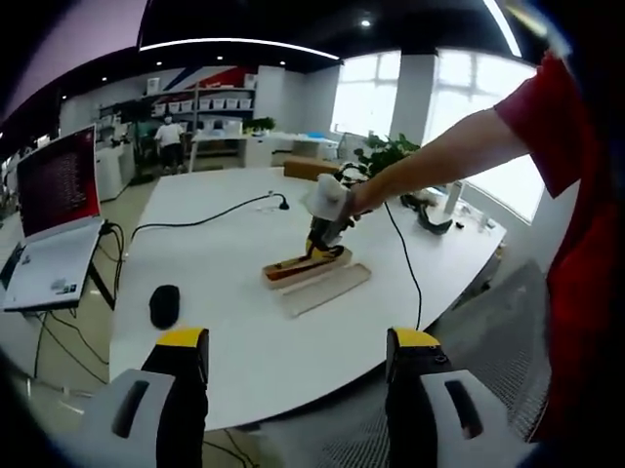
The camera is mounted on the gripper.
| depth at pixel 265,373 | 0.9 ft |
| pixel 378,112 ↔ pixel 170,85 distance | 17.9 ft |
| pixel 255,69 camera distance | 14.1 ft |
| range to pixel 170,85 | 11.9 ft |
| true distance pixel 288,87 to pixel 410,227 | 19.6 ft |
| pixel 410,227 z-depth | 2.6 ft |
